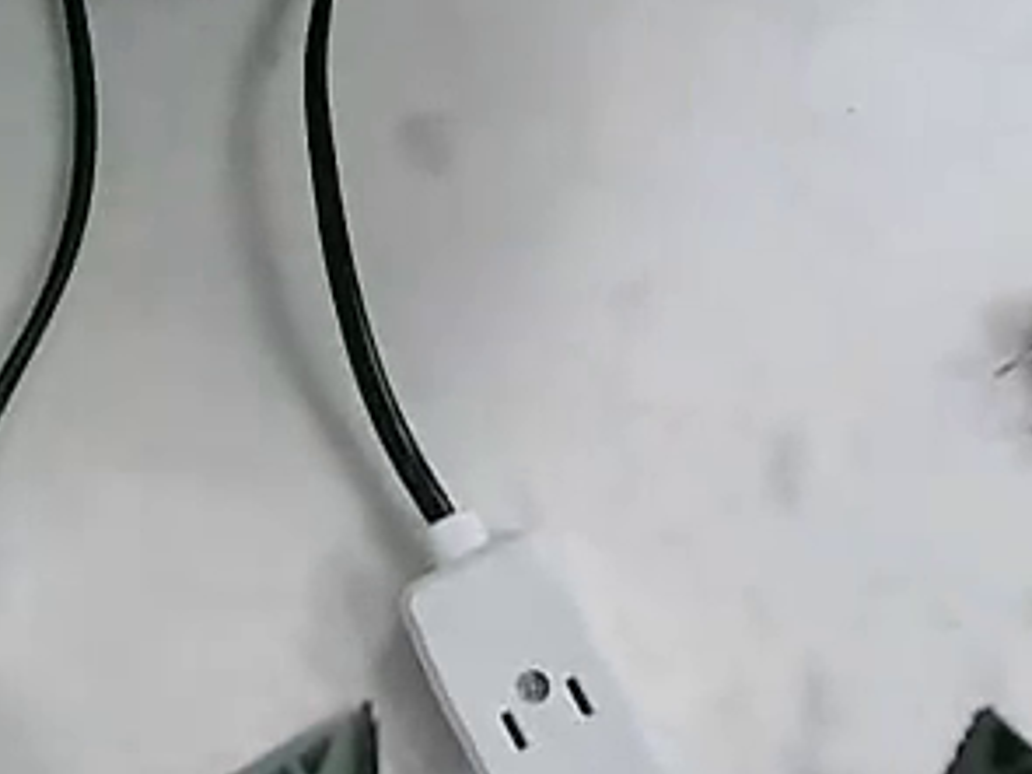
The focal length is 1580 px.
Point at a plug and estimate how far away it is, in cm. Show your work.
Position in the image: (540, 716)
Opposite edges: (445, 714), (589, 636)
Apparent size = sqrt((589 - 445)^2 + (714 - 636)^2) = 164 px
Real size: about 2.7 cm
Depth = focal length * real size / apparent size = 1580 * 2.7 / 164 = 26.0 cm
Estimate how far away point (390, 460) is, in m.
0.268
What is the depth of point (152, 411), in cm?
27.2
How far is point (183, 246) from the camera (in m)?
0.274
